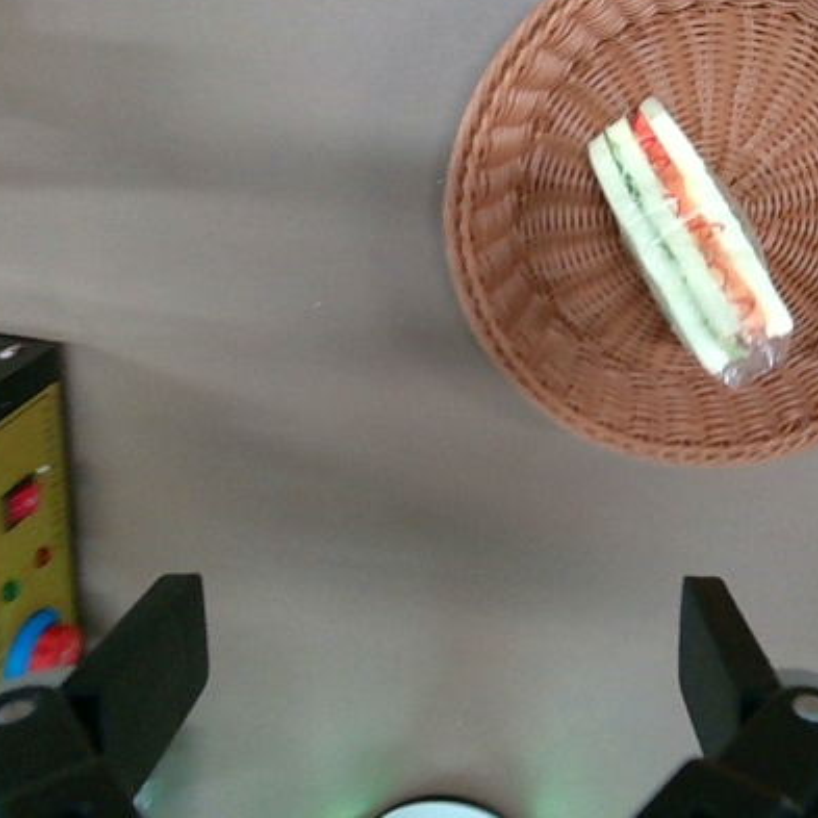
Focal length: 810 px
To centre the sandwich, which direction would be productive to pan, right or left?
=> right
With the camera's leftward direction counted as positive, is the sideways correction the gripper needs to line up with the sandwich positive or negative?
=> negative
